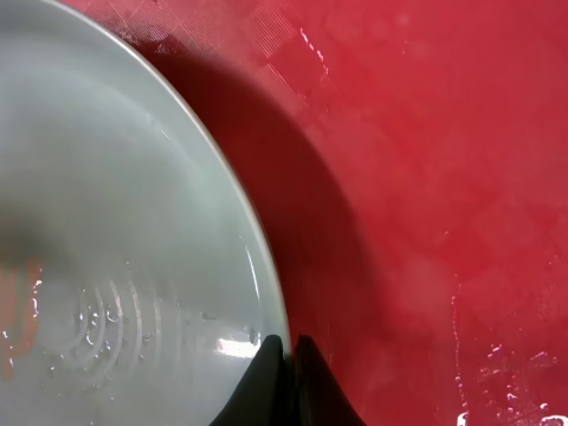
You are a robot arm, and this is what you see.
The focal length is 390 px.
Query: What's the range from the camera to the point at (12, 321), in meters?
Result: 0.136 m or so.
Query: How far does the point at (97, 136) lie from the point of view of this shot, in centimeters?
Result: 11.3 cm.
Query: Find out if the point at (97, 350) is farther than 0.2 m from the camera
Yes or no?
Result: no
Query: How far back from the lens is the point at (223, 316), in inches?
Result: Around 4.4 in.
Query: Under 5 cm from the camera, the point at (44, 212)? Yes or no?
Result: no
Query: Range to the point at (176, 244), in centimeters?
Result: Close to 11.2 cm.
